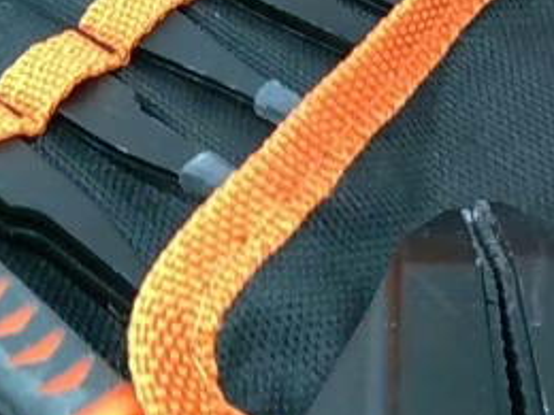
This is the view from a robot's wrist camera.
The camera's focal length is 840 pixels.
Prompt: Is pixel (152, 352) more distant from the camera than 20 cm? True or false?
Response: False

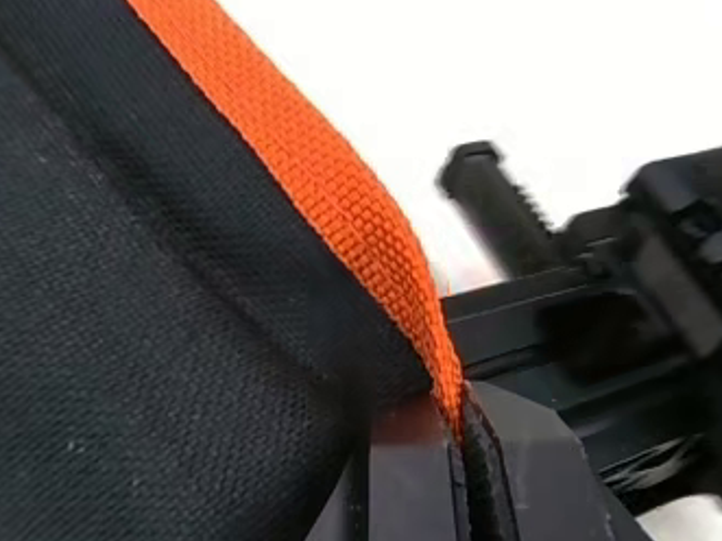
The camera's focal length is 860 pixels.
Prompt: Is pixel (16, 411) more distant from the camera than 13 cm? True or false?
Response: False

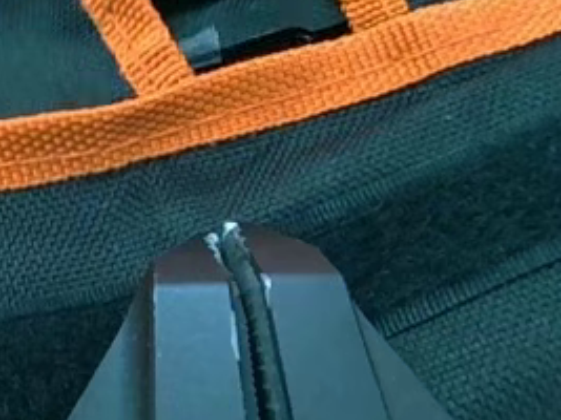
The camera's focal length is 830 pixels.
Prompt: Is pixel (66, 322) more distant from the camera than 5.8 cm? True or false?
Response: True

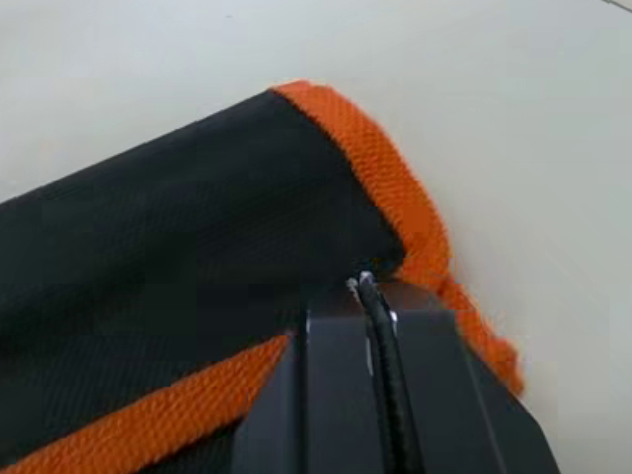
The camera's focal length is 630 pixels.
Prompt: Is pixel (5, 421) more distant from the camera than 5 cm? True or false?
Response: True

